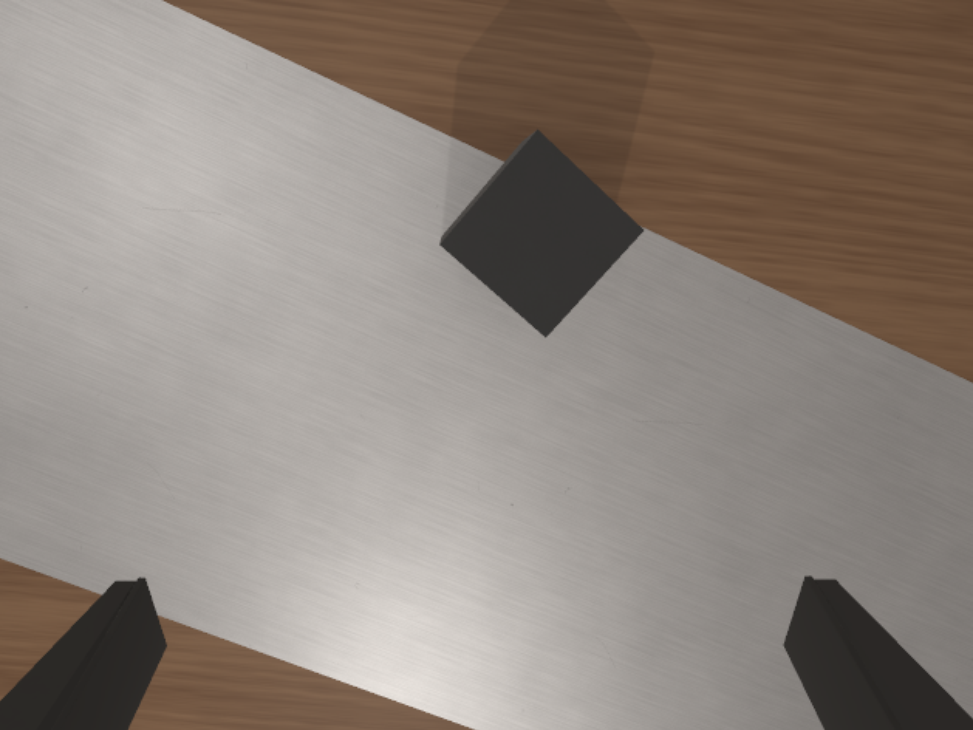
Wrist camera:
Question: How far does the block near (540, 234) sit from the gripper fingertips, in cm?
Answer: 15.0cm.

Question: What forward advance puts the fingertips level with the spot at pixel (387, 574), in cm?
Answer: 15.6cm.

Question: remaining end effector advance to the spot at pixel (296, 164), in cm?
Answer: 19.7cm.

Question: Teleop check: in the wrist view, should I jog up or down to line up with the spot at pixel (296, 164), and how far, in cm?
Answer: 1.4cm up.

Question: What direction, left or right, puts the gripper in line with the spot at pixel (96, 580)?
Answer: Left.

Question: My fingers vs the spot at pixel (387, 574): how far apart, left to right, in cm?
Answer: 3.5cm to the left.

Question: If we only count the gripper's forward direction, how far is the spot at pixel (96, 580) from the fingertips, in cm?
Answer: 15.2cm.

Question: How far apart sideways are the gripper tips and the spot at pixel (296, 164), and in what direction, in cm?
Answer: 6.5cm to the left.

